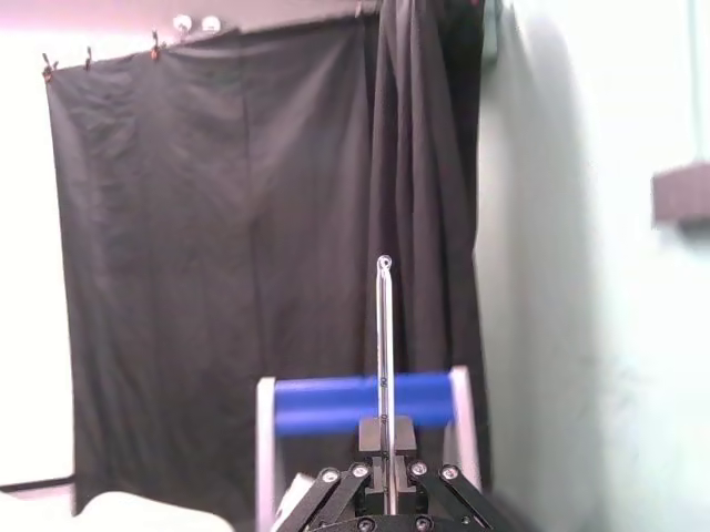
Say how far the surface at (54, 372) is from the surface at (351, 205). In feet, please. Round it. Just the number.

4

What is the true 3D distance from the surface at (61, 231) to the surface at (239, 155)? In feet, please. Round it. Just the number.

2

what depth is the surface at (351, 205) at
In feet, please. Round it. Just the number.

4

